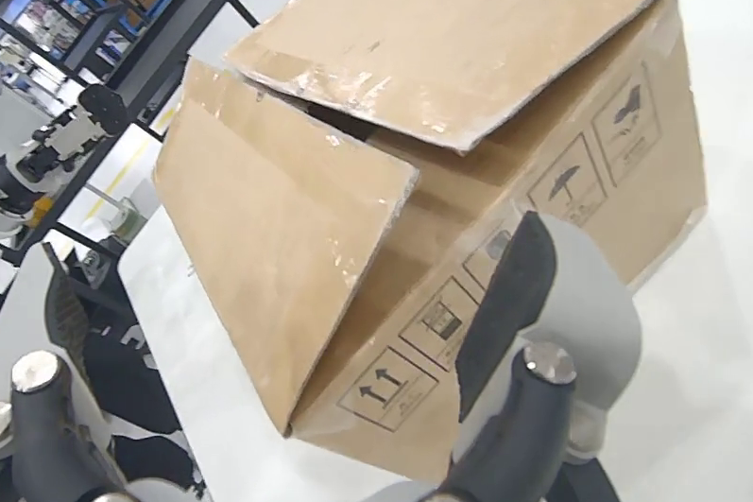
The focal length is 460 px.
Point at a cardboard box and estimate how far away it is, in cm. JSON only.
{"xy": [346, 196], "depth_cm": 19.4}
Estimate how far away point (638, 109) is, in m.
0.19
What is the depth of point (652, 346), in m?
0.25
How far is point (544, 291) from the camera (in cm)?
8.1
